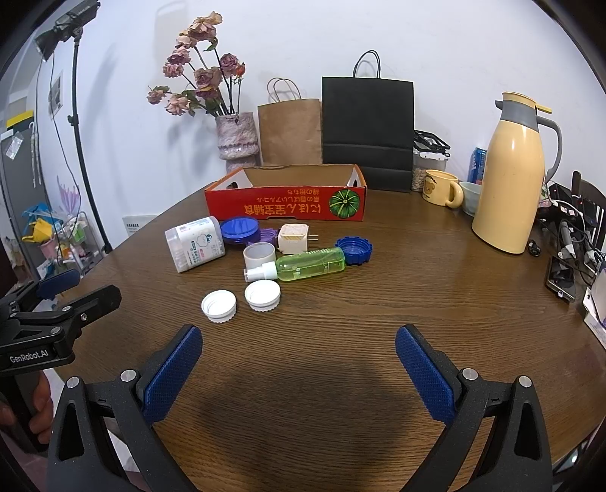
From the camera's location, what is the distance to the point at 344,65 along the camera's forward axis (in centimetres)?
52.0

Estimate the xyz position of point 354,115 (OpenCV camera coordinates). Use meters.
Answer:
(0.147, -0.377, 0.525)

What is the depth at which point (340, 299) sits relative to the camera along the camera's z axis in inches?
10.51

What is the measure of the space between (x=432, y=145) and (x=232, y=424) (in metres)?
0.70

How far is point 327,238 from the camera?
387 mm

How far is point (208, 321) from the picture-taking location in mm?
245

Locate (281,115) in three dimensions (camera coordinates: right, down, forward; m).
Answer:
(-0.054, -0.428, 0.611)

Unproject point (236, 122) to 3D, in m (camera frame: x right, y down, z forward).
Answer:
(-0.185, -0.397, 0.586)

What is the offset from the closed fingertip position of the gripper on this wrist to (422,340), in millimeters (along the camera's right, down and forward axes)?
(52, 0, -43)

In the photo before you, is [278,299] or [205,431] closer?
[205,431]

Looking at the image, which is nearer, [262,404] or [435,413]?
[435,413]

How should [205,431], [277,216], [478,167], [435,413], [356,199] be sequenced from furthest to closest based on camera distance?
[478,167]
[277,216]
[356,199]
[205,431]
[435,413]

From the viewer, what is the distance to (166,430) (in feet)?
0.44

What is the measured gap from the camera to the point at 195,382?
0.18m

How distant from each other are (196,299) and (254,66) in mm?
745

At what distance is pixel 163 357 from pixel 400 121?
0.66 meters

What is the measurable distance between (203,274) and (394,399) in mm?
292

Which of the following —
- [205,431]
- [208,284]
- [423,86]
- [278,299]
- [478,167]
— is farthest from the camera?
[478,167]

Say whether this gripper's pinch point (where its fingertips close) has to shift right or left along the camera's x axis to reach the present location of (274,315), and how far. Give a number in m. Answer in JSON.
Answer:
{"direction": "left", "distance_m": 0.029}

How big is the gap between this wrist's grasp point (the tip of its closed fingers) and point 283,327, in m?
0.12

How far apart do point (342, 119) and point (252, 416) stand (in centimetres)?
64.8

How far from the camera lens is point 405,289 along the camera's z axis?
0.895ft

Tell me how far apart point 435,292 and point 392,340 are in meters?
0.10

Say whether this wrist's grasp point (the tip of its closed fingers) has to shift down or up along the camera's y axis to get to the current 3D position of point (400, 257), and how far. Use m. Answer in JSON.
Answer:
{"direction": "up", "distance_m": 0.036}

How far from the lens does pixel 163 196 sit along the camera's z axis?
93.7cm

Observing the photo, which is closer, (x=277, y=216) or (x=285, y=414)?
(x=285, y=414)

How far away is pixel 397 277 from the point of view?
29.3cm
